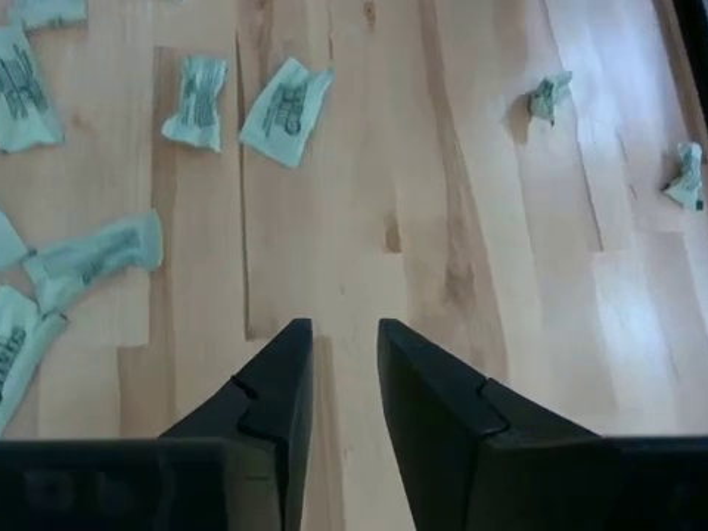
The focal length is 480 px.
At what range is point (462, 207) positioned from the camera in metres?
0.288

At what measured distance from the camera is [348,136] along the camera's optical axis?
27.1 centimetres

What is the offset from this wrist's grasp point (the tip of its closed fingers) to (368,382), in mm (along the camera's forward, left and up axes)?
(132, -6, -41)

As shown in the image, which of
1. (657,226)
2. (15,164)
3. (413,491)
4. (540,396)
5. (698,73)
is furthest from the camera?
(698,73)

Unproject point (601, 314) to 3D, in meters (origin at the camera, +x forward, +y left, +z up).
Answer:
(0.308, -0.151, -0.030)

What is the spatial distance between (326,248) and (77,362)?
12.8cm

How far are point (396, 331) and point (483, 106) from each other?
25.2cm

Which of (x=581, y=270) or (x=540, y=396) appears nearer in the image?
(x=540, y=396)

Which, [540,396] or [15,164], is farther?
[540,396]

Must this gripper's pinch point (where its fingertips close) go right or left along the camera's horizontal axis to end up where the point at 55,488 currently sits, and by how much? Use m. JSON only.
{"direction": "left", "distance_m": 0.023}

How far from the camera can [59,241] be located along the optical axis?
20.3cm

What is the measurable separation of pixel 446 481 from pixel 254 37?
0.259m

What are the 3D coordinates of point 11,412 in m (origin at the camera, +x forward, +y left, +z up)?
(0.181, 0.139, -0.060)

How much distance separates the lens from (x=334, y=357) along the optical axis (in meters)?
0.238

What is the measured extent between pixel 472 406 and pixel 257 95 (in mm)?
229

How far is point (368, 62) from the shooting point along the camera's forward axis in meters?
0.287

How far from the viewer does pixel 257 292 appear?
0.232m

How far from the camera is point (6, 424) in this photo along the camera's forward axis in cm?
18.1

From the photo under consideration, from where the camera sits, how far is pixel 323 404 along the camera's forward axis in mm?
231

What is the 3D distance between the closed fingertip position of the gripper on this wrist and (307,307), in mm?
132

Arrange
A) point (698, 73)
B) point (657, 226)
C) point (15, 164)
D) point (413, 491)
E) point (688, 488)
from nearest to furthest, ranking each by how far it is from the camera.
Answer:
1. point (688, 488)
2. point (413, 491)
3. point (15, 164)
4. point (657, 226)
5. point (698, 73)

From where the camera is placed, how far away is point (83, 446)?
0.110 feet

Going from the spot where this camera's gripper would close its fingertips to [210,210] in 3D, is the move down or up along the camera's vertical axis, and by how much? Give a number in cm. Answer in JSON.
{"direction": "up", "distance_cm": 4.5}

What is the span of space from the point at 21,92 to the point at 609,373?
351mm

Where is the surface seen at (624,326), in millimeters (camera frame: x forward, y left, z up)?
(312, -167, -38)

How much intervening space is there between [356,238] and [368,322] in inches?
1.77

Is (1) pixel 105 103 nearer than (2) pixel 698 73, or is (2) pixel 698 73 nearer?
(1) pixel 105 103
